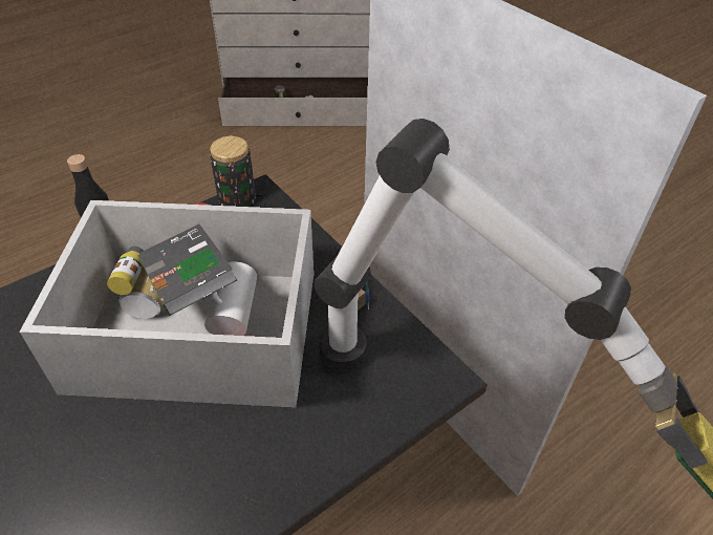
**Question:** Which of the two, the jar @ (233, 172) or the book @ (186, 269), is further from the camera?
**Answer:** the jar

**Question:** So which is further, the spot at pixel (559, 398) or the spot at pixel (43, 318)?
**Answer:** the spot at pixel (559, 398)

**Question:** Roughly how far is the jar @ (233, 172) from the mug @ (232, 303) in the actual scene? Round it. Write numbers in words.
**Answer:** thirty-six centimetres

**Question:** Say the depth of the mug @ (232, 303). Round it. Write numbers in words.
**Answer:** one hundred three centimetres

